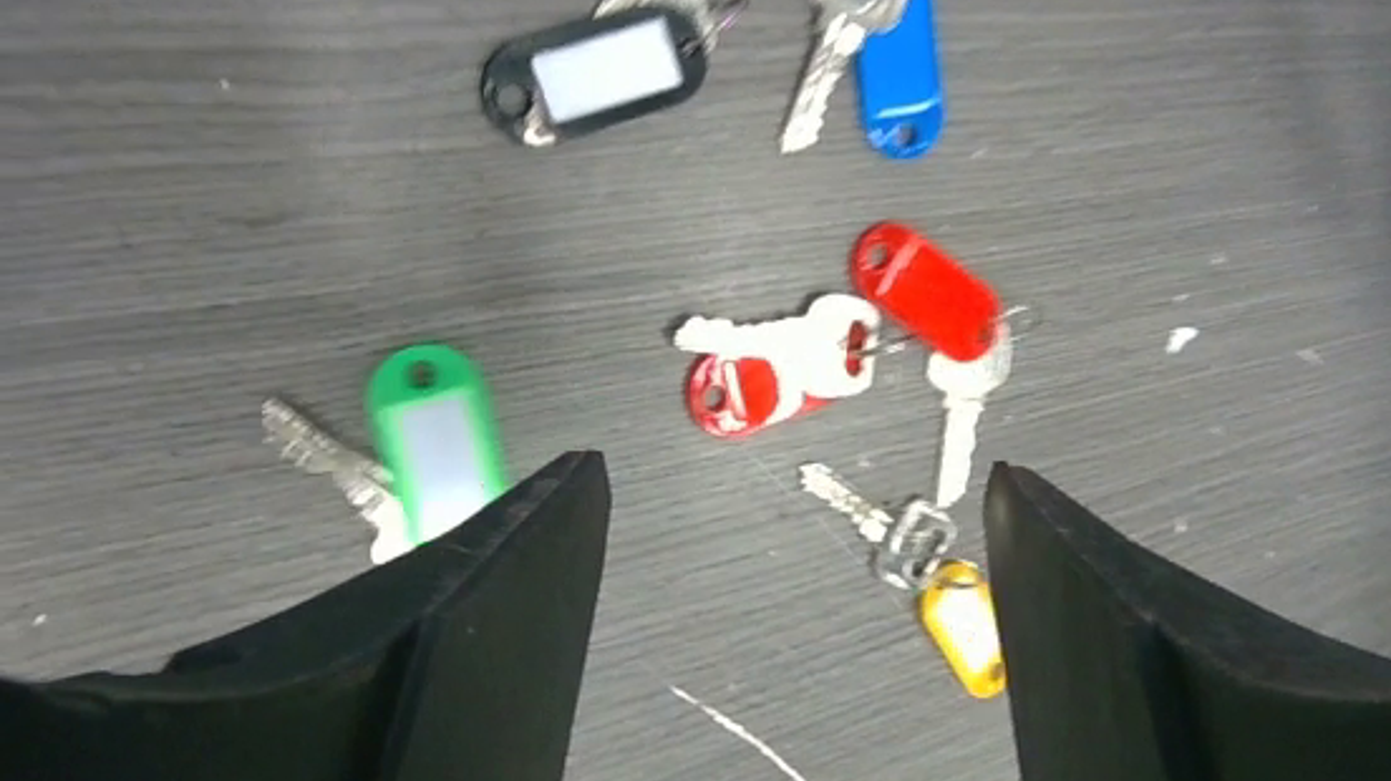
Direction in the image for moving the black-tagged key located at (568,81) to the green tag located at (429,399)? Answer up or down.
down

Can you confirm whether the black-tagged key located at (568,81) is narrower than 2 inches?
yep

